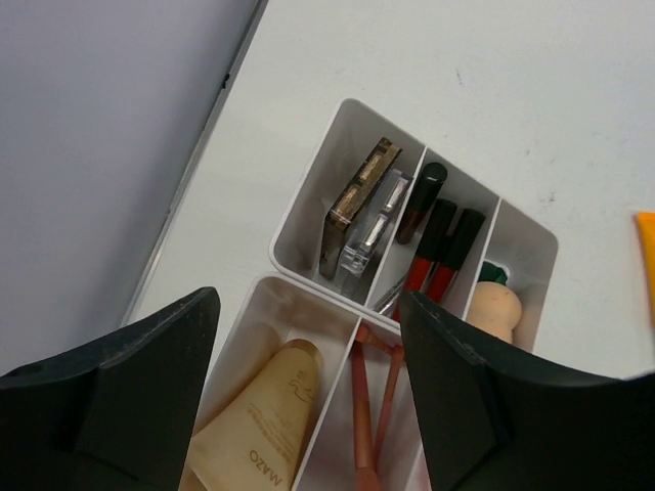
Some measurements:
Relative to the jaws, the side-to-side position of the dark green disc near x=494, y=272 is 121 mm right.
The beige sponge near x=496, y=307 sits 237 mm from the camera.
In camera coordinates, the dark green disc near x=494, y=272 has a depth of 270 mm.
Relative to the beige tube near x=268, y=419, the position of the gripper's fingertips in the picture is higher.
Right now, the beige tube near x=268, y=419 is 72 mm from the gripper tips.
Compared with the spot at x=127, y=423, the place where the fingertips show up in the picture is higher.
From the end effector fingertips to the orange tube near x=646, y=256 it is 291 mm.
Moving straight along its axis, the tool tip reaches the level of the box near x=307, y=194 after 60 mm.
